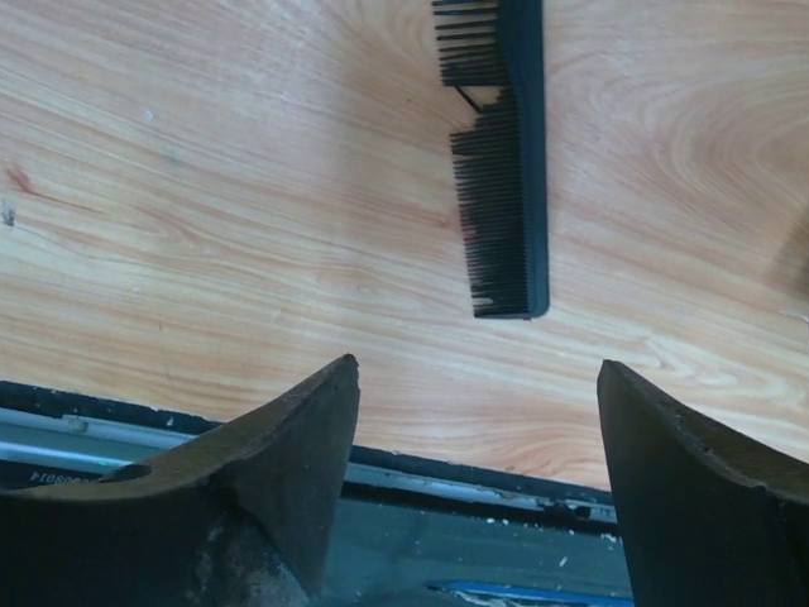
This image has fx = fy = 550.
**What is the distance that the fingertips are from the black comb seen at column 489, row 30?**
It measures 90 millimetres.

